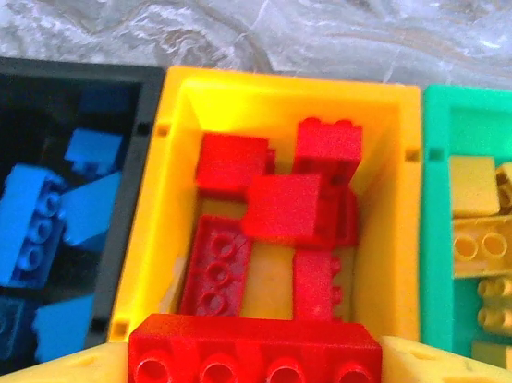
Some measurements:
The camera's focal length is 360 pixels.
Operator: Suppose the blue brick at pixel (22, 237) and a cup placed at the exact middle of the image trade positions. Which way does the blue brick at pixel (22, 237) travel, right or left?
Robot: right
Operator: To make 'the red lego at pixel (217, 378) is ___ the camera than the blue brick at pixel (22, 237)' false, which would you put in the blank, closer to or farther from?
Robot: farther from
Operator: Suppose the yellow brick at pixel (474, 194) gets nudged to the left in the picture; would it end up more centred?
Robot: yes
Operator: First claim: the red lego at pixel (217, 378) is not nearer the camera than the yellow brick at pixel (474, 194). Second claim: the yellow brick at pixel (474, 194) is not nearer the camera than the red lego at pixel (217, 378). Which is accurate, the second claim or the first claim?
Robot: the second claim
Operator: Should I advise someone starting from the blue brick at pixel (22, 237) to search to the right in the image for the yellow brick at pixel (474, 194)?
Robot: yes
